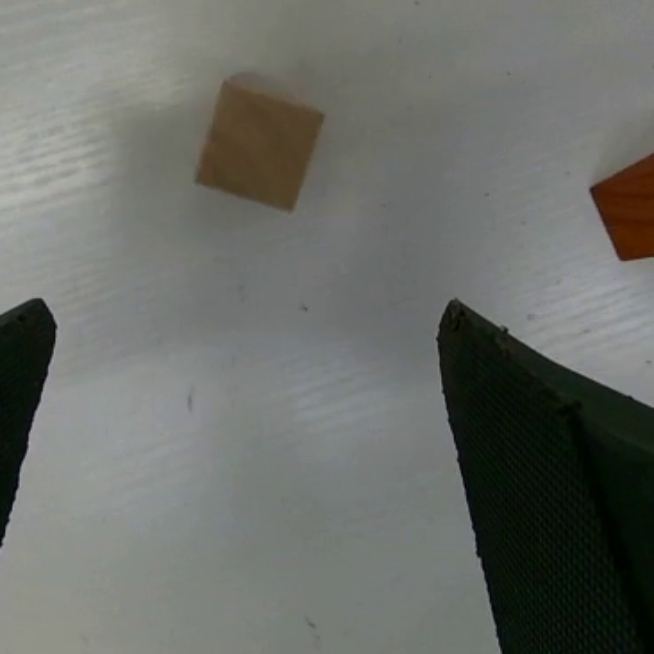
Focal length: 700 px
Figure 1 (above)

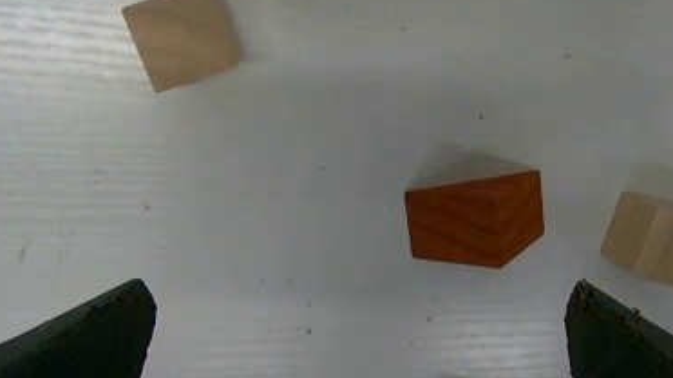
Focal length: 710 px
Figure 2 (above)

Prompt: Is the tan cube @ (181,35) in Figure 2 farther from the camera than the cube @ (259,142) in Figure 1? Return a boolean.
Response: True

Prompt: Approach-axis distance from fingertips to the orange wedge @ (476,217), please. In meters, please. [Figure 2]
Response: 0.092

